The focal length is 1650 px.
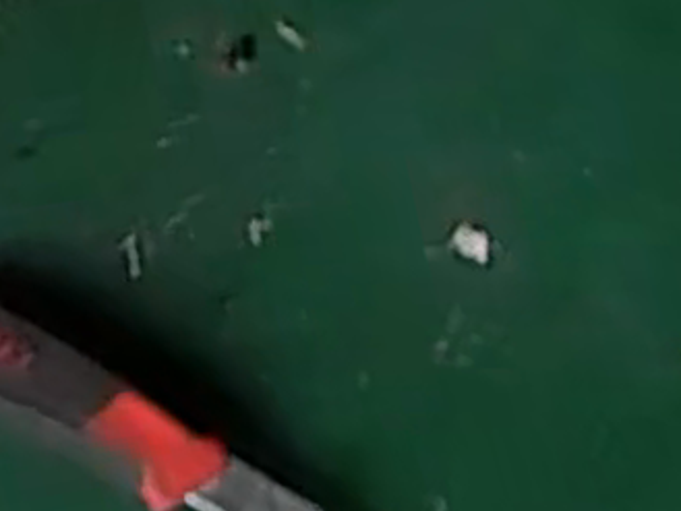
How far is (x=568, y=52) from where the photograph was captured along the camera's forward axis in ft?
2.106

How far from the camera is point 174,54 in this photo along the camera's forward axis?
0.623 metres

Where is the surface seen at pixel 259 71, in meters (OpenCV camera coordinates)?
(-0.030, -0.070, 0.625)

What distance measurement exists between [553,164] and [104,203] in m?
0.169

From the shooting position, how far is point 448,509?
58.8cm

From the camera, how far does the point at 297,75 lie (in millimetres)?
625

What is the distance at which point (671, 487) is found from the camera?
61.1 centimetres

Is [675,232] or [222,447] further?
[675,232]

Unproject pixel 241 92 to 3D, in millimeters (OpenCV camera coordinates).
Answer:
(-37, -62, 624)

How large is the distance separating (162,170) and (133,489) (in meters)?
0.119

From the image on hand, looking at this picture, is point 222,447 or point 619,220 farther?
point 619,220

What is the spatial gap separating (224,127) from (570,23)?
13.9 centimetres

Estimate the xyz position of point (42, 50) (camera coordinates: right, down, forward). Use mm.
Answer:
(-113, -78, 617)

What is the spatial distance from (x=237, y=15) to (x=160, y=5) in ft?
0.097

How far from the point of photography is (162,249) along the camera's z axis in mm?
605

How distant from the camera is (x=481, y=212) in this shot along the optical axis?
2.047ft

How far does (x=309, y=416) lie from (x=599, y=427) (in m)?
0.105

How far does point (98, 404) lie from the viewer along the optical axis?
562 mm

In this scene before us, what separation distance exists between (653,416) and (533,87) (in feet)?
0.426

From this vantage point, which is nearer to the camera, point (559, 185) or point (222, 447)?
point (222, 447)

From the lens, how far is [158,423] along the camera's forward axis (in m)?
0.562
